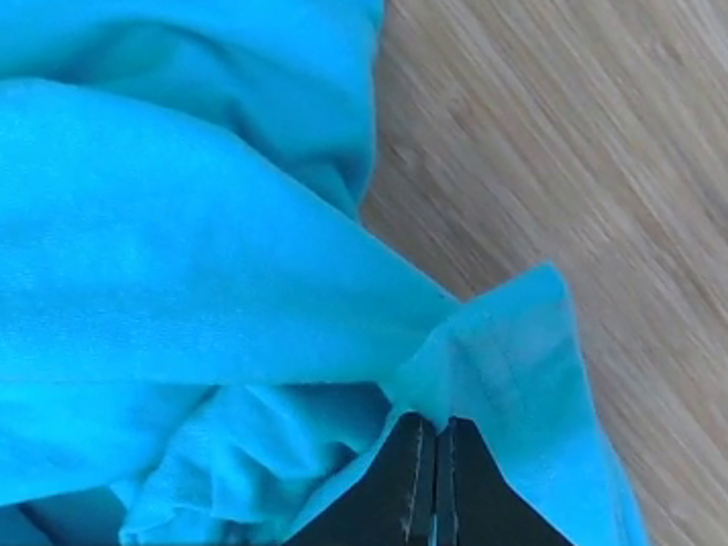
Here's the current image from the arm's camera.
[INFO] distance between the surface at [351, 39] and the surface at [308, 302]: 5.8cm
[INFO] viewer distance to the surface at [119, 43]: 16.8cm
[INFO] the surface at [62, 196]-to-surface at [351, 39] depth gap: 2.9cm
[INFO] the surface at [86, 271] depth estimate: 13.8cm
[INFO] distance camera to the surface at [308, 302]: 14.6cm
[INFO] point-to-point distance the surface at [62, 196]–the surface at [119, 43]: 4.4cm
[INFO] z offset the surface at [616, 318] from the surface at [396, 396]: 5.3cm
